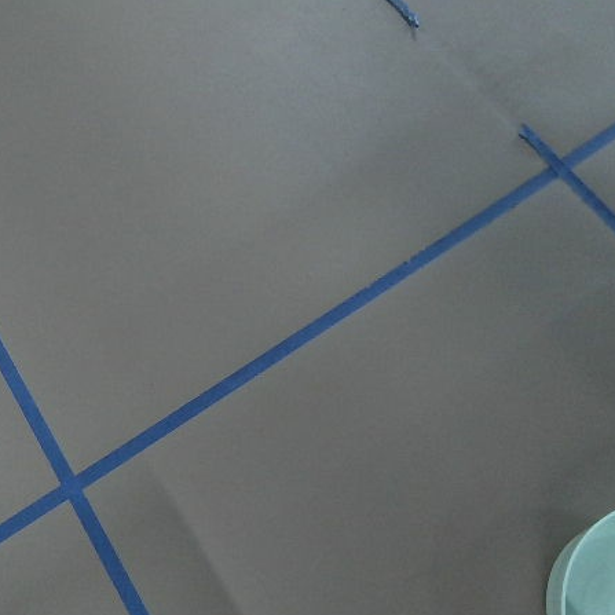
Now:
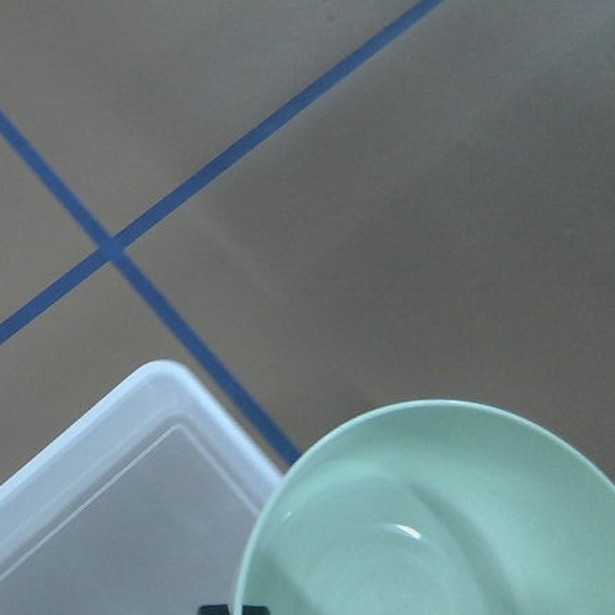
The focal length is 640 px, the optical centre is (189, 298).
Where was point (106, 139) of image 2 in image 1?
[85, 377]
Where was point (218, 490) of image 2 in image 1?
out of view
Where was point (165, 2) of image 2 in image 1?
[158, 249]
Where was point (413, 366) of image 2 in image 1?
out of view
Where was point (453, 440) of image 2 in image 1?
out of view
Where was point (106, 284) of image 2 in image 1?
[62, 522]
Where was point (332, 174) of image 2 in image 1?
[283, 442]
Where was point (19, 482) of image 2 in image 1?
out of view
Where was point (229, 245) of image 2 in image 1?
[178, 500]
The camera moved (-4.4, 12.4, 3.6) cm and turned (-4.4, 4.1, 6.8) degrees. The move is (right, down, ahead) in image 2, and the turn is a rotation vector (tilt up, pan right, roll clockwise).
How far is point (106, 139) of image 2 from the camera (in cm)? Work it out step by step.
Match in image 1: (85, 377)
Lens distortion: small
Without the rotation = (85, 377) rotated by (4.4, -4.1, -6.8) degrees = (46, 343)
Disparity in y = 343 - 139 = 204 px
Pixels from centre = 343 - 298 = 45 px
Depth = (focal length · move down - pixels from centre · move ahead) / disparity = (640 · 12.4 - 45 · 3.6) / 204 = (7936 - 162) / 204 = 7774 / 204 = 38.1 cm
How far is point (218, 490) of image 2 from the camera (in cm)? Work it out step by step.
Match in image 1: out of view, so can't triangulate
Estimated depth ≈ 32.5 cm
